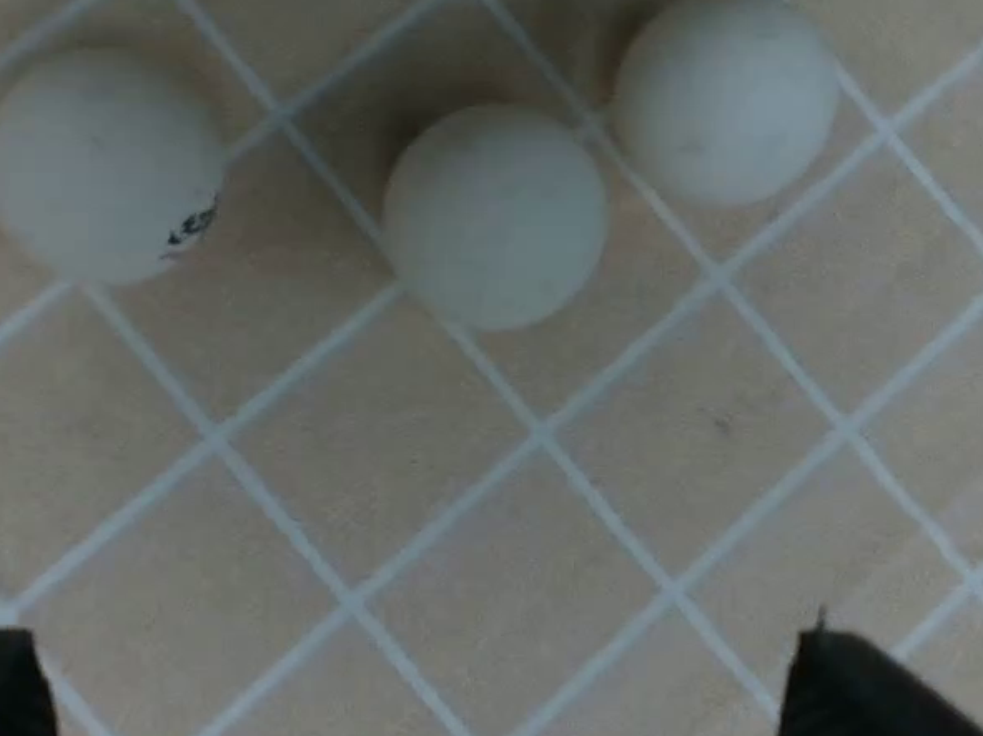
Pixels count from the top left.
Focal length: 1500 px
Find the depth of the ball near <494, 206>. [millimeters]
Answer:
254
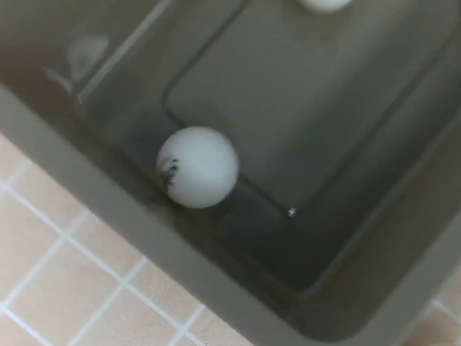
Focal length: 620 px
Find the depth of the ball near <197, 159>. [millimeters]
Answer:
299
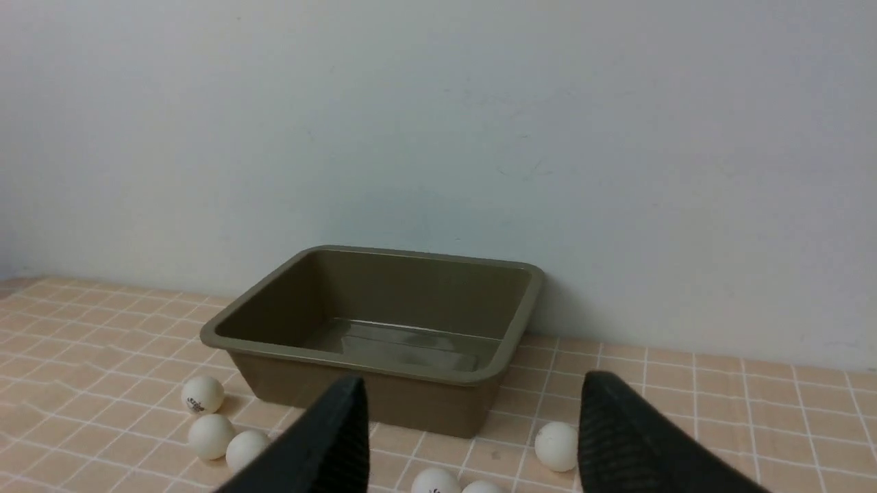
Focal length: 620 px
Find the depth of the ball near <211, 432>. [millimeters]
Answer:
554
